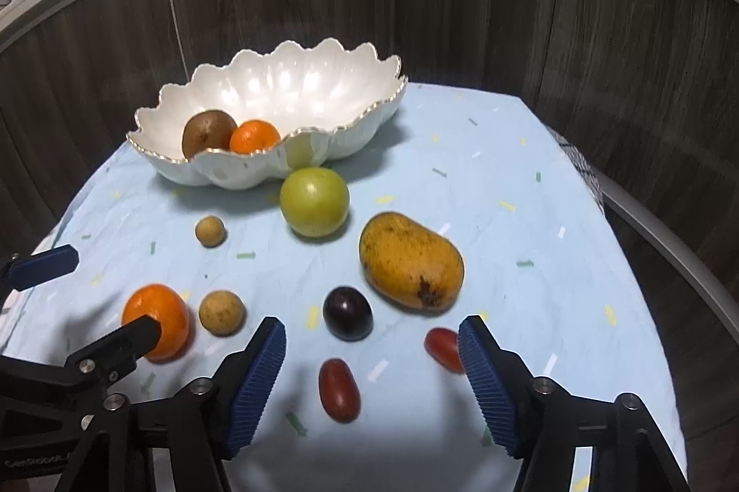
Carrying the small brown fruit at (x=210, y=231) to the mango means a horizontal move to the right in the frame.
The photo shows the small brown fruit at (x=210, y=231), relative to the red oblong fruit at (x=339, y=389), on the left.
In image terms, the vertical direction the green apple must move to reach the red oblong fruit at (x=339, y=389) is down.
